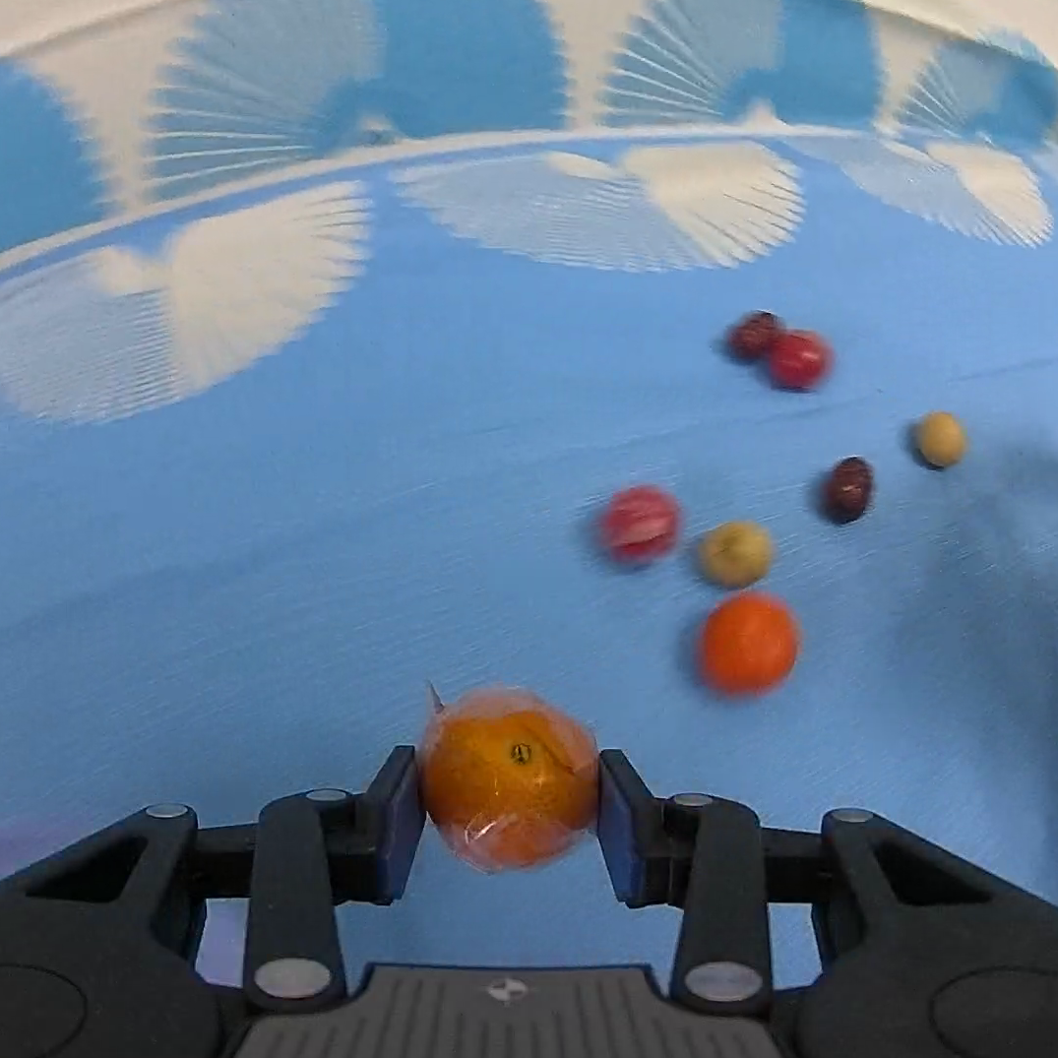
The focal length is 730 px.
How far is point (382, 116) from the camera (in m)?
0.397
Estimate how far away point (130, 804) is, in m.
0.241
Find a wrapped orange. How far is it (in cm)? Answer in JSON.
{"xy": [510, 785], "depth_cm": 12.1}
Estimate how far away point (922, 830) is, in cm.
23.0
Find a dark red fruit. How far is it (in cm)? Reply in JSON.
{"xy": [848, 488], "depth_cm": 28.8}
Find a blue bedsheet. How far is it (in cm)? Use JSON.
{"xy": [239, 570], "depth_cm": 29.2}
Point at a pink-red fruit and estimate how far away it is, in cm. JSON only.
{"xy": [638, 525], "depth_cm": 27.7}
